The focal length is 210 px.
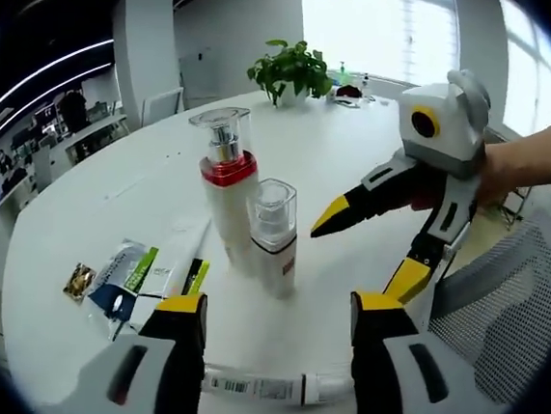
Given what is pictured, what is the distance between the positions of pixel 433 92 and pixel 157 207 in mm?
406

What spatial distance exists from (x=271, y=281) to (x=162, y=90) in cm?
306.0

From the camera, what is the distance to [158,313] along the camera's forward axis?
0.079 meters

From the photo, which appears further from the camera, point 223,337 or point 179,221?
point 179,221

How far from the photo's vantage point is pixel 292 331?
167 millimetres

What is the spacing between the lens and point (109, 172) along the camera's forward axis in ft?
1.518

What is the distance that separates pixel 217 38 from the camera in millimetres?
2162

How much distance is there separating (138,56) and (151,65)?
24.8 cm

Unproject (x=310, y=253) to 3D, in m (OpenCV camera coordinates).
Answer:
(0.042, 0.056, 0.242)

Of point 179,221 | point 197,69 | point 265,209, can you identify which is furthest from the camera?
point 197,69

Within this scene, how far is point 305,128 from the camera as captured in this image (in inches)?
23.76

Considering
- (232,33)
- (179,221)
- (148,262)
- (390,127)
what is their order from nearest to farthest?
(148,262), (179,221), (390,127), (232,33)

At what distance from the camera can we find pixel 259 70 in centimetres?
79.4

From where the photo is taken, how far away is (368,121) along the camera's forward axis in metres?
0.715

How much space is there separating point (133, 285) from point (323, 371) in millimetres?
230

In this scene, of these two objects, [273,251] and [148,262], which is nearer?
[273,251]

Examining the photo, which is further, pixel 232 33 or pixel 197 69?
pixel 197 69

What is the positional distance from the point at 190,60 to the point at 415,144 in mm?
3762

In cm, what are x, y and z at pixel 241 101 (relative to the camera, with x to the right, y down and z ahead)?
(-19.7, -61.4, 107.1)

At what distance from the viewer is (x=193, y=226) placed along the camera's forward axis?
0.918ft

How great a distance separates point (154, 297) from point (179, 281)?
0.117ft

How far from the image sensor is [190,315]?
0.273 ft

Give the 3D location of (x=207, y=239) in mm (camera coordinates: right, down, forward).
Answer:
(-91, 45, 263)
